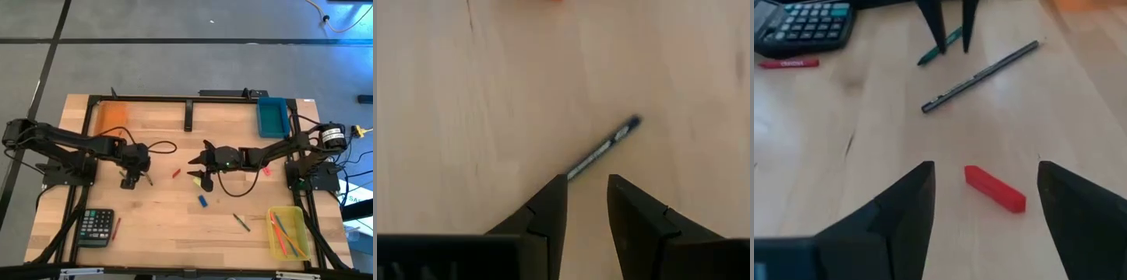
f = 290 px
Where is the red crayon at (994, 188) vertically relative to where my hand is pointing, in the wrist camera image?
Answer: Nudge it 2.3 in down.
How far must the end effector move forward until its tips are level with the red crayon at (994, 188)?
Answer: 3.2 in forward.
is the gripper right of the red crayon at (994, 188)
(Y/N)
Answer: N
